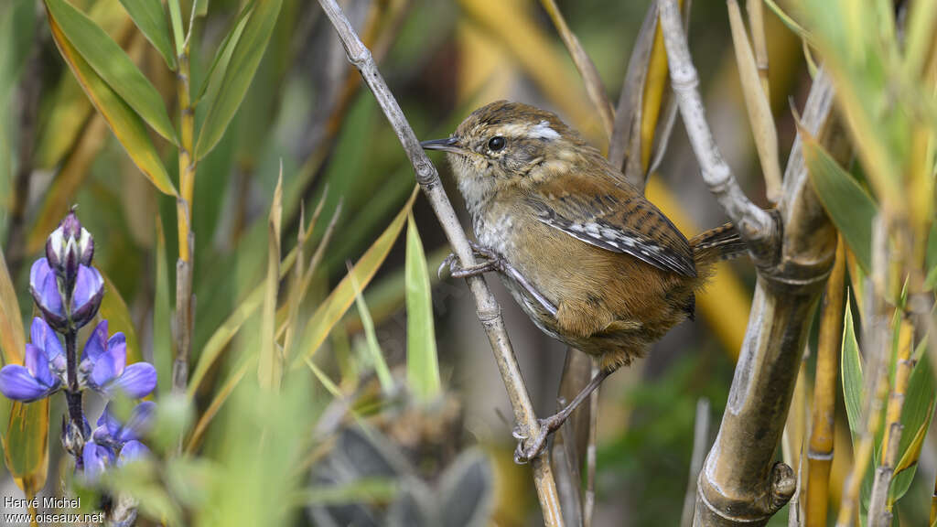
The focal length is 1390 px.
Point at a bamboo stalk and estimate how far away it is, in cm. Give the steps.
Position in the image: (773, 307)
Edge pixels: (672, 0), (762, 521)
Span in pixels = sqrt((762 - 672)^2 + (521 - 0)^2) = 529 px
Real span: about 15.0 cm
Distance from the camera = focal length * real span / span in pixels = 1390 * 15.0 / 529 = 39.4 cm
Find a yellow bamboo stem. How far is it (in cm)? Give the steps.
Position in the image: (824, 393)
Edge pixels: (813, 526), (838, 239)
Span in pixels = sqrt((838 - 813)^2 + (526 - 239)^2) = 288 px
Real span: about 9.6 cm
Distance from the camera = focal length * real span / span in pixels = 1390 * 9.6 / 288 = 46.3 cm
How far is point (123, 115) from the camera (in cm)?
48.0
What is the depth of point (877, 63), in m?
0.34
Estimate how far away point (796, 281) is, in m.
0.39
